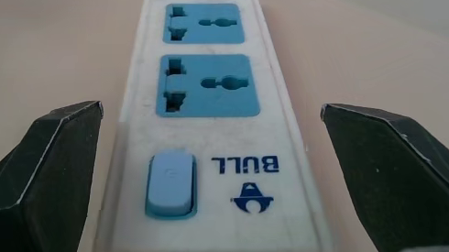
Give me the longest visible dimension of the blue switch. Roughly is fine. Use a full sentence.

The estimate for the length of the blue switch is 18 millimeters.

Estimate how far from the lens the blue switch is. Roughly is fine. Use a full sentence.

The estimated depth of the blue switch from the camera is 84 millimeters.

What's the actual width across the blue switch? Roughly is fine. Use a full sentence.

To fit around the blue switch, the fingers should spread 12 millimeters.

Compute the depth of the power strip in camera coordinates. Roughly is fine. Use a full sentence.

From the look of it, the power strip is 90 millimeters from the camera.

